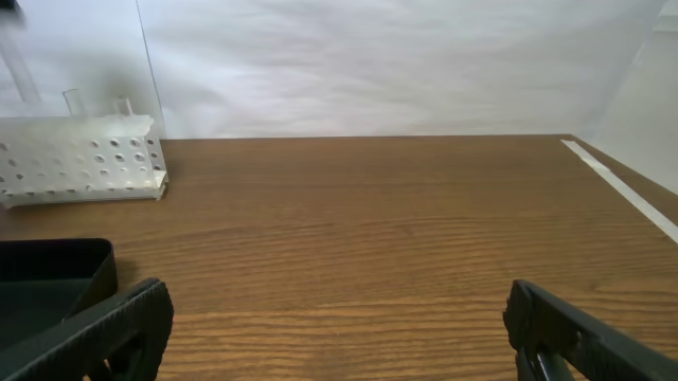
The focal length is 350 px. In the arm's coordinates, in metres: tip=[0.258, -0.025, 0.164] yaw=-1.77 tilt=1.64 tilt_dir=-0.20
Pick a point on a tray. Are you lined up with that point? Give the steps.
Tray: at (53, 269)
Where the gripper would land, going straight down: below the image
Error right in the image ≈ -0.267 m
Error up in the image ≈ 0.147 m
Image right, in the arm's axes = (cos(yaw), sin(yaw)) = (cos(-1.77), sin(-1.77)) = (-0.198, -0.980)
Image up, in the arm's axes = (-sin(yaw), cos(yaw)) = (0.980, -0.198)
Move = error right × image right + error up × image up = -0.267 × (-0.198, -0.980) + 0.147 × (0.980, -0.198) = (0.197, 0.233) m
Target = tip + move = (0.258, -0.025) + (0.197, 0.233) = (0.455, 0.208) m
Distance to move = √(0.197² + 0.233²) = 0.305 m
Lined up (within 0.02 m)? 0.305 ≥ 0.02, so no
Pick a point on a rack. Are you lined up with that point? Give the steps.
Rack: at (86, 159)
Where the gripper would land, going straight down: below the image
Error right in the image ≈ -0.312 m
Error up in the image ≈ 0.277 m
Image right, in the arm's axes = (cos(yaw), sin(yaw)) = (cos(-1.77), sin(-1.77)) = (-0.198, -0.980)
Image up, in the arm's axes = (-sin(yaw), cos(yaw)) = (0.980, -0.198)
Move = error right × image right + error up × image up = -0.312 × (-0.198, -0.980) + 0.277 × (0.980, -0.198) = (0.333, 0.251) m
Target = tip + move = (0.258, -0.025) + (0.333, 0.251) = (0.591, 0.226) m
Distance to move = √(0.333² + 0.251²) = 0.417 m
Lined up (within 0.02 m)? 0.417 ≥ 0.02, so no
